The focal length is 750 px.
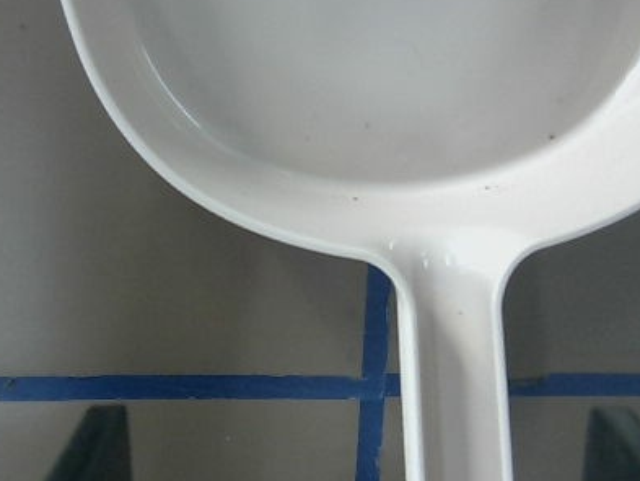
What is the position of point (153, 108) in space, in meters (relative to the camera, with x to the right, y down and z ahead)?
(-0.057, -0.045, 0.258)

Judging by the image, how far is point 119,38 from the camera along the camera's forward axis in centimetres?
25.0

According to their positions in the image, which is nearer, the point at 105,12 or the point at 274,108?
the point at 105,12

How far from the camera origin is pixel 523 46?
27.9 cm

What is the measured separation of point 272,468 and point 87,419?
173 mm

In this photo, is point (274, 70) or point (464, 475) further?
point (274, 70)

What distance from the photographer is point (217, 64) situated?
0.266 metres

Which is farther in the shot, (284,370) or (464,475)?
(284,370)

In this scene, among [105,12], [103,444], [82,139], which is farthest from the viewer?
[82,139]

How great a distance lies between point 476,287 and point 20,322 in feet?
0.537

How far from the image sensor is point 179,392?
0.927 feet

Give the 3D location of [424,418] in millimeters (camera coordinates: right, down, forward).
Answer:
(31, 53, 225)

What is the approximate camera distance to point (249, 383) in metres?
0.285

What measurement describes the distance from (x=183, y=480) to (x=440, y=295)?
0.128 m

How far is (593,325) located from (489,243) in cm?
7.3

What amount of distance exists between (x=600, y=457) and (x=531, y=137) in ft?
0.549

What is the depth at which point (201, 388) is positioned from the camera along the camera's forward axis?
28.3cm

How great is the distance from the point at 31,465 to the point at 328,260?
0.136 m

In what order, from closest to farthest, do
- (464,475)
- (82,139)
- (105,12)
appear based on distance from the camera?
(464,475) → (105,12) → (82,139)

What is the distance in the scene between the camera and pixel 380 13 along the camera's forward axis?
0.890 ft

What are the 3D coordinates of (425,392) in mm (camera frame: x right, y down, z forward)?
(32, 45, 226)

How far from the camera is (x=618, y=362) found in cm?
29.9

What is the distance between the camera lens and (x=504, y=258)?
0.248 metres
